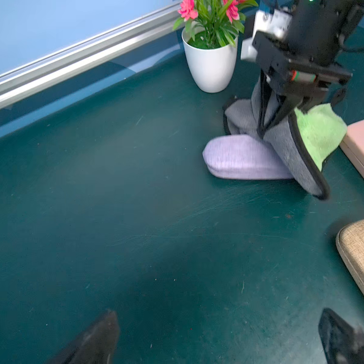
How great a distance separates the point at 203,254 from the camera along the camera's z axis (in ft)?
0.847

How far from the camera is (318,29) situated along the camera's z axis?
0.166 m

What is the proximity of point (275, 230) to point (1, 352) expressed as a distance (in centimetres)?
34.3

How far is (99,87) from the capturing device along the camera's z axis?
44.8 centimetres

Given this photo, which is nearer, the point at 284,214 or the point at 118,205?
the point at 284,214

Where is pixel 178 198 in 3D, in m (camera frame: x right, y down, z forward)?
(-0.002, 0.022, 0.302)

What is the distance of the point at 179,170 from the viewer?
0.322 meters

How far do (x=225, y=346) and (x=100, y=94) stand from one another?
0.451 meters

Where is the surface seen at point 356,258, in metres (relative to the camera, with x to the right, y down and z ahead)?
(0.191, 0.079, 0.191)

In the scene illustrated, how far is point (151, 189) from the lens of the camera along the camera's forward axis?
12.54 inches

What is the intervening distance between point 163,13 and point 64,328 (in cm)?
48.2

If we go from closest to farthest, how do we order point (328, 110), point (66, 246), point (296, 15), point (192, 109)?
point (296, 15) < point (328, 110) < point (66, 246) < point (192, 109)

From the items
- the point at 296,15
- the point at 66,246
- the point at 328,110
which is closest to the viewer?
the point at 296,15

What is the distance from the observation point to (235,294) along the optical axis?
22.9cm

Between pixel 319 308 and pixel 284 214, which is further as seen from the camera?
pixel 284 214

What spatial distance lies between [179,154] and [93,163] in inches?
5.58

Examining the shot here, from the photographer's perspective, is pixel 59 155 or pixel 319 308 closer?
pixel 319 308

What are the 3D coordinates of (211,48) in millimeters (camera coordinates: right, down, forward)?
(52, -208, 337)

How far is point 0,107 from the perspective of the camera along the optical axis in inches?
15.32

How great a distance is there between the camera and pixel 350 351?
64 millimetres

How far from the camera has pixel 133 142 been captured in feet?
1.208

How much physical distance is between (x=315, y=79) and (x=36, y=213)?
0.401 m

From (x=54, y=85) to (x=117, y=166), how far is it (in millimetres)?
202
